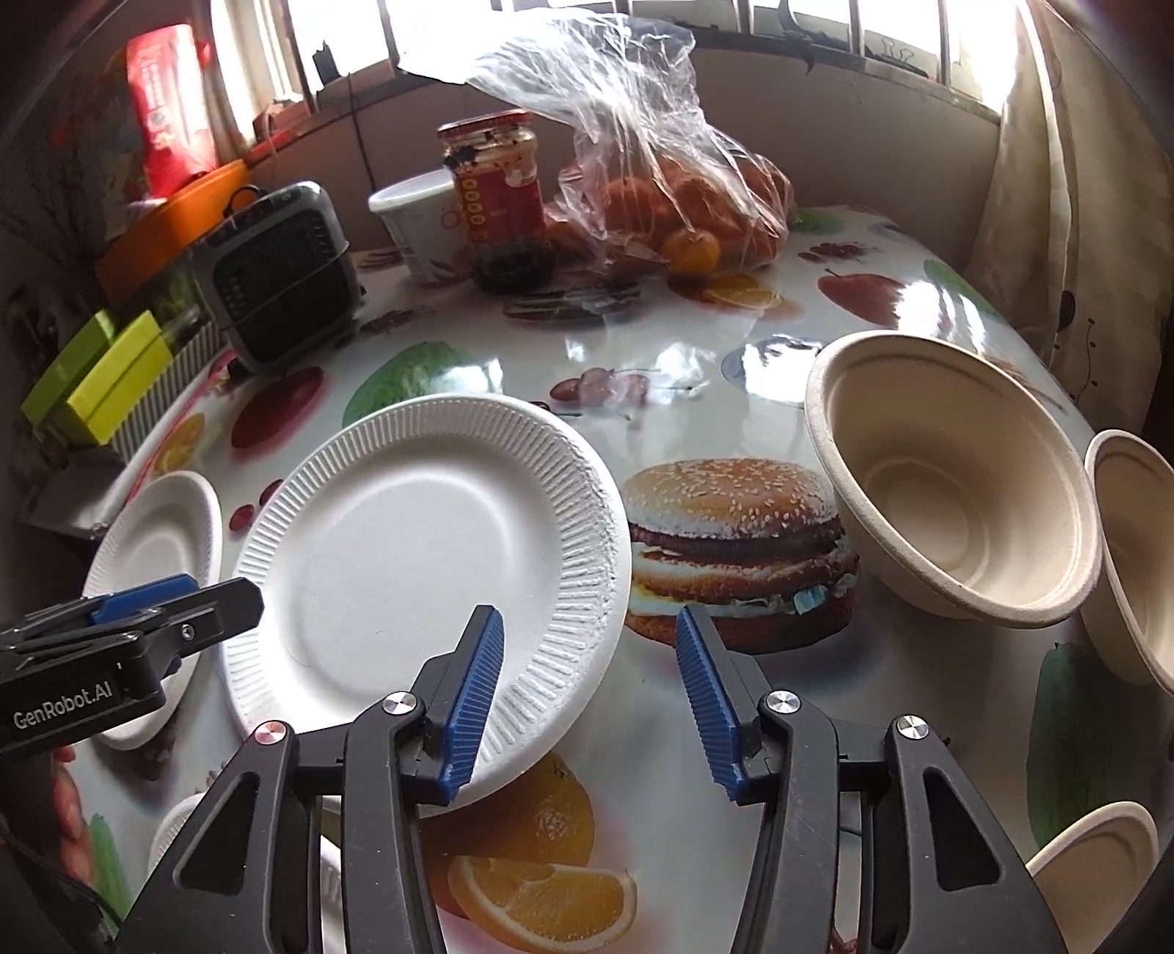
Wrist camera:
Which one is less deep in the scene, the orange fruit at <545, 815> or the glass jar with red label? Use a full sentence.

Of the orange fruit at <545, 815> and the glass jar with red label, the camera is closer to the orange fruit.

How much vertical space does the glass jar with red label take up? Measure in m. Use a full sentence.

In this pose, the height of the glass jar with red label is 0.125 m.

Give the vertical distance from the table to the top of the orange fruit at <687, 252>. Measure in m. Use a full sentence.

The top of the orange fruit at <687, 252> is 0.033 m above the table.

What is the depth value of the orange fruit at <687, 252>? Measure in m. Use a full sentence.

The estimated depth of the orange fruit at <687, 252> from the camera is 0.267 m.

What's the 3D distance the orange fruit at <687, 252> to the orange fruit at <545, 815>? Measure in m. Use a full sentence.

The distance of the orange fruit at <687, 252> from the orange fruit at <545, 815> is about 0.313 m.

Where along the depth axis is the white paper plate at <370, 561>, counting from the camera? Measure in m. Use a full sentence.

The distance between the lens and the white paper plate at <370, 561> is 0.167 m.

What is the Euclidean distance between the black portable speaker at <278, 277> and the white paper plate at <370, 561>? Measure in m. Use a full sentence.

A string stretched from the black portable speaker at <278, 277> to the white paper plate at <370, 561> would measure 0.242 m.

